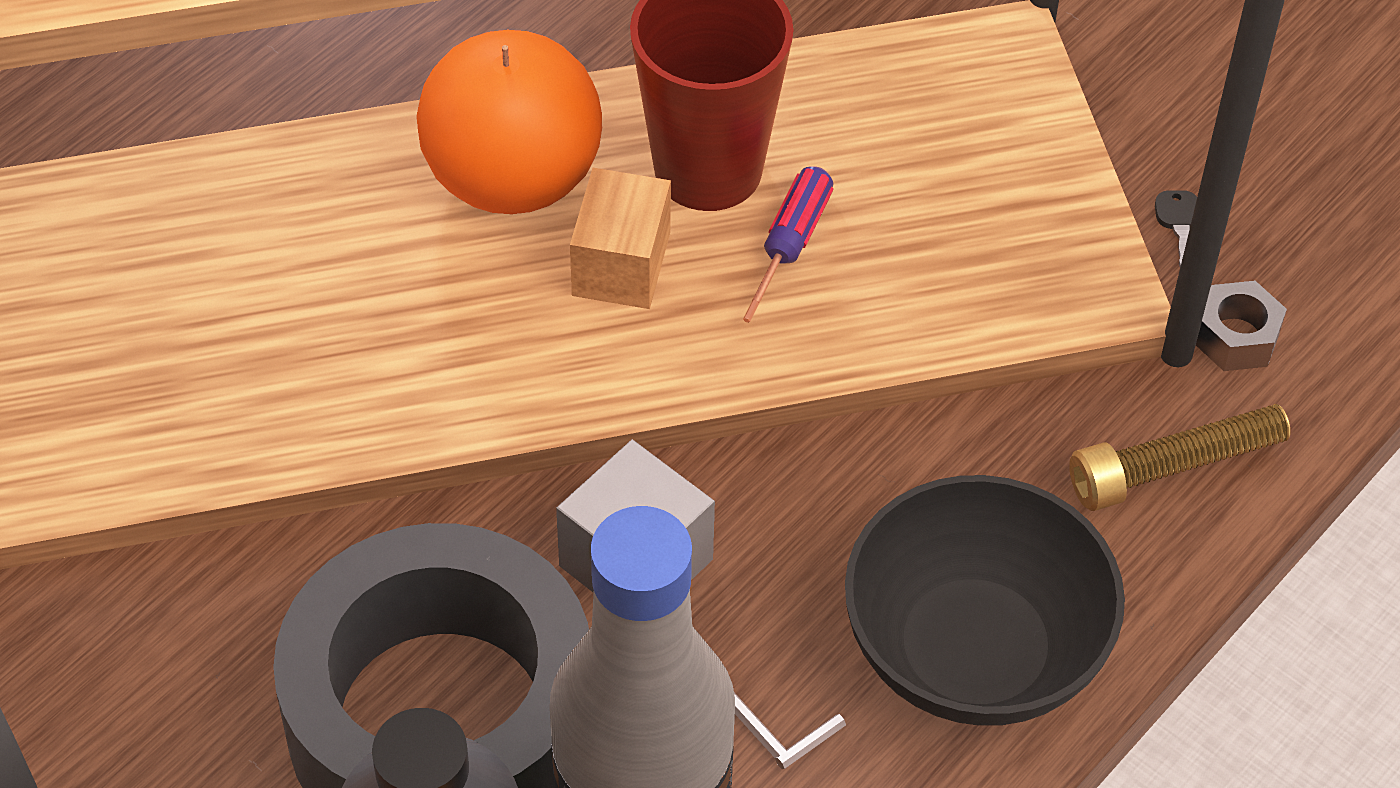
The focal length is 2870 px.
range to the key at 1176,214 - 122.3 cm
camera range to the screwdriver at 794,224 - 118.3 cm
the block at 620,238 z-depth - 115.4 cm
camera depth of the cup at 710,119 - 114.7 cm
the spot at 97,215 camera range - 120.1 cm
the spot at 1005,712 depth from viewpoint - 103.9 cm
